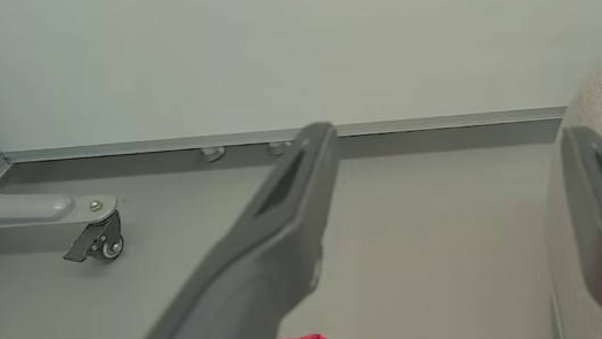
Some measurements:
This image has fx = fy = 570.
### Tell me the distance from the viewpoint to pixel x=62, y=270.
~0.84m.

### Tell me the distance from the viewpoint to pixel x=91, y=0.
~0.73m.

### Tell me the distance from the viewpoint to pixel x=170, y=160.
~0.97m.

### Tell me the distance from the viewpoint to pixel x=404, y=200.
~0.76m.

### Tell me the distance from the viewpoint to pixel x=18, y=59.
~0.81m.

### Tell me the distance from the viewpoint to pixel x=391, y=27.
~0.68m.

